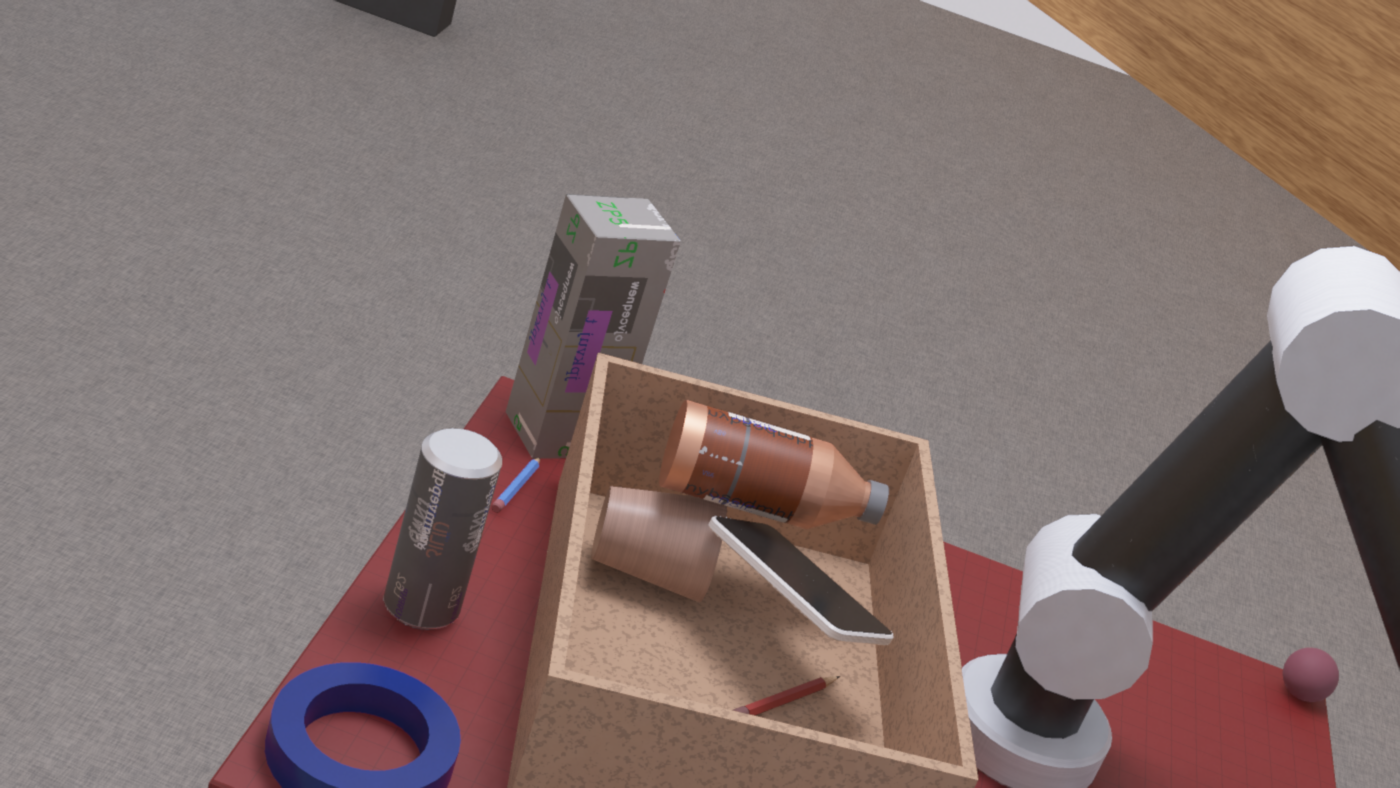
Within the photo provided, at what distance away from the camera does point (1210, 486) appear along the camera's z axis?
46.96 inches

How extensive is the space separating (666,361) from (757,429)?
1955mm

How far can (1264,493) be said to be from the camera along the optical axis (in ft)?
3.921

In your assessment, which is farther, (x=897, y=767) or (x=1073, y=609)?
(x=1073, y=609)

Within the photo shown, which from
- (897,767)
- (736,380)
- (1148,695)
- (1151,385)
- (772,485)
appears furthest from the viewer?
(1151,385)

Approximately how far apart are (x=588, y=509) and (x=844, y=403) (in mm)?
1931

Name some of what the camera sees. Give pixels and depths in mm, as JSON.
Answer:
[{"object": "box", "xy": [588, 311], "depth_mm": 1417}, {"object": "pencil", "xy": [515, 486], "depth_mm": 1427}]

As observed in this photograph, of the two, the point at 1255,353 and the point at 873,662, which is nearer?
the point at 873,662

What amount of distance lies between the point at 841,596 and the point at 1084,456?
221.1cm

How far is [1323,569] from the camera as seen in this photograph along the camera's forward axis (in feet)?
10.901

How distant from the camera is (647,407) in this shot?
141.7 centimetres

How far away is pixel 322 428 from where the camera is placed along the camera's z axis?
9.229 feet

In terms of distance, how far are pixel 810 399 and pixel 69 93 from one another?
1.487 m

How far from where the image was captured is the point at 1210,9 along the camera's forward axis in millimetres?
5229

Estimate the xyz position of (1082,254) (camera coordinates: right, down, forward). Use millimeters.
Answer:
(860, -314, 4237)

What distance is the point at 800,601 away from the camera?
125.3 centimetres

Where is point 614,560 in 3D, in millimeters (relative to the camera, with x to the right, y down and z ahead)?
(-61, 119, 1343)

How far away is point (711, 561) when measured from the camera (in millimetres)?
1331
